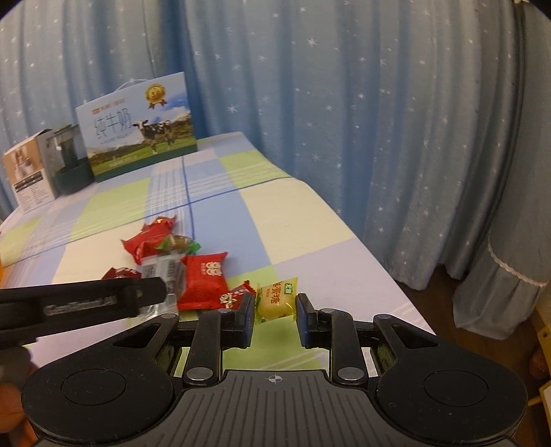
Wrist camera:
<question>Between the point at 281,284 and the point at 265,188, how far is it in cm? Answer in JSON.</question>
<answer>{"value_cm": 25.2}</answer>
<question>Between the point at 249,412 and the point at 269,89, how far is it in cm? Answer in JSON.</question>
<answer>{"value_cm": 77.6}</answer>
<question>Between the point at 209,201 and the point at 462,139, how far is it in cm? Answer in JSON.</question>
<answer>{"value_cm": 83.9}</answer>
<question>Distance from camera to the point at 249,412: does it exceed 2.9 centimeters? Answer in JSON.</question>
<answer>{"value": true}</answer>
